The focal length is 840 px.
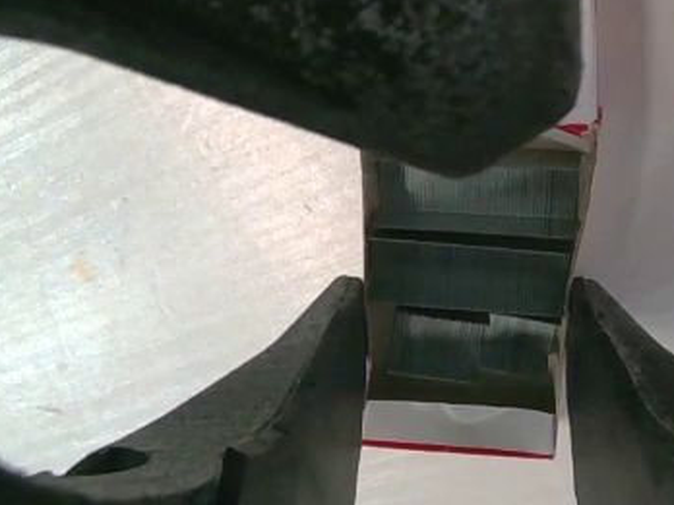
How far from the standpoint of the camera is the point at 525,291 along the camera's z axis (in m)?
0.14

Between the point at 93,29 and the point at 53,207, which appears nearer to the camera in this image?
the point at 93,29

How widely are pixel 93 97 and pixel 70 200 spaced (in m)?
0.02

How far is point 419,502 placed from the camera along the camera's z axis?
183mm

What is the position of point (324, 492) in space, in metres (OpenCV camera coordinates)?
(-0.001, 0.028, 0.101)

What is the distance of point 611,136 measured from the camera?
0.429 feet

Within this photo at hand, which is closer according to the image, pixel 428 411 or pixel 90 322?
pixel 428 411

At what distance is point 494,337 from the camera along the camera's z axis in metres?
0.14

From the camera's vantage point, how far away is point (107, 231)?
0.17 m

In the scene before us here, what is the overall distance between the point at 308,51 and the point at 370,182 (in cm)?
9.1

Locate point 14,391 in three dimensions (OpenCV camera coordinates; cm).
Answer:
(-7.1, 3.1, 20.5)

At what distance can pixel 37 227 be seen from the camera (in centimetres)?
17.9

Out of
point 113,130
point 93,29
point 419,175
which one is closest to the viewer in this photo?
point 93,29

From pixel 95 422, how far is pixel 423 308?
0.307 feet

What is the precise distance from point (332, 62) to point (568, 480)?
0.465ft

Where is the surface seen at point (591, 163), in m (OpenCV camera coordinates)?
(0.041, -0.014, 0.128)

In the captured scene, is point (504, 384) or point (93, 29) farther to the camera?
point (504, 384)

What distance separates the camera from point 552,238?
0.438 feet

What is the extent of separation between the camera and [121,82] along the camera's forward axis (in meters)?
0.16

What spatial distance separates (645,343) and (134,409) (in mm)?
126

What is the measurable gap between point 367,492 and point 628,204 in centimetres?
8.9

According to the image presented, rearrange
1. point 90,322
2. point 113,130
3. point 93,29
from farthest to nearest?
point 90,322
point 113,130
point 93,29

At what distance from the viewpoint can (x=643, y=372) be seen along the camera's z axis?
0.09 meters
